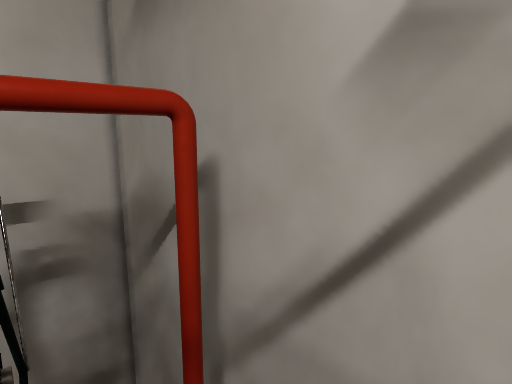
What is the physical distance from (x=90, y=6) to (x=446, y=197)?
46.68 inches

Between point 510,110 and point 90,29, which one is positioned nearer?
point 510,110

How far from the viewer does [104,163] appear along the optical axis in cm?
112.7

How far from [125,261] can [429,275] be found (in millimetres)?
1145

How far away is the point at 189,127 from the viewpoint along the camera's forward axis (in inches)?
18.51

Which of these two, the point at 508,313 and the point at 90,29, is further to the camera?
the point at 90,29

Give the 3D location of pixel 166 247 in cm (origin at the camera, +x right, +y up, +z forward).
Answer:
(-25.8, -16.0, 90.6)

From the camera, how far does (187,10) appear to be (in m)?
0.66

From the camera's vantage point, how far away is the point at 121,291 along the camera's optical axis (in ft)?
4.07

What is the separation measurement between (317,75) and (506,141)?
23.2 centimetres

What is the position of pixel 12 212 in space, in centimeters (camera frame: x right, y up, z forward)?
(-75.8, -6.4, 97.9)

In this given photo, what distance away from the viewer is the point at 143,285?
1.11 metres

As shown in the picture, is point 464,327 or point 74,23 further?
point 74,23

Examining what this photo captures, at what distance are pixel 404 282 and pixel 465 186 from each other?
13.0cm

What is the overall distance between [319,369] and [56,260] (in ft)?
3.21

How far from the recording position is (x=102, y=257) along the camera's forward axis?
1173mm

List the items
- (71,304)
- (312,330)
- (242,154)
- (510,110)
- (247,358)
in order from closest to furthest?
1. (510,110)
2. (312,330)
3. (242,154)
4. (247,358)
5. (71,304)

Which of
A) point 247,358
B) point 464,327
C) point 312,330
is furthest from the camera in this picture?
point 247,358

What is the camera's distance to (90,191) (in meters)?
1.11

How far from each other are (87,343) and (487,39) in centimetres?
142.7

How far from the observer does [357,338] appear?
1.405 feet

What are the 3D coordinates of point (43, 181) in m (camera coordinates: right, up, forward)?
(-0.688, 0.034, 1.018)

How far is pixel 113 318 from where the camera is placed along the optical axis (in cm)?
123.7
